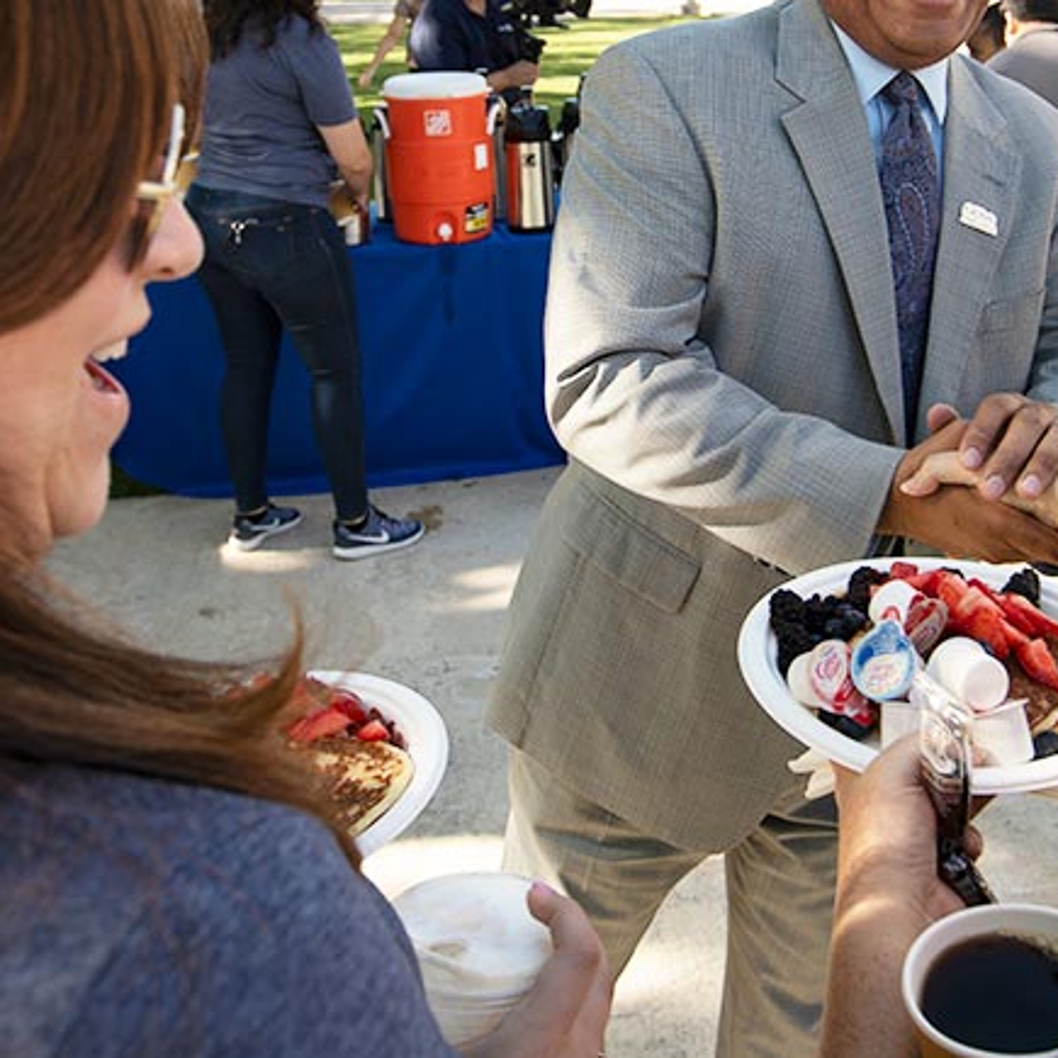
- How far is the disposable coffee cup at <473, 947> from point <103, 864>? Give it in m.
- 0.330 m
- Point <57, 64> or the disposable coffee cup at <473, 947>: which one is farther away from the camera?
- the disposable coffee cup at <473, 947>
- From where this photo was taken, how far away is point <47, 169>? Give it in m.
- 0.594 m
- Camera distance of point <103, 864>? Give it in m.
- 0.548 m
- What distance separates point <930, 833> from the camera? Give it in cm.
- 92.6 cm
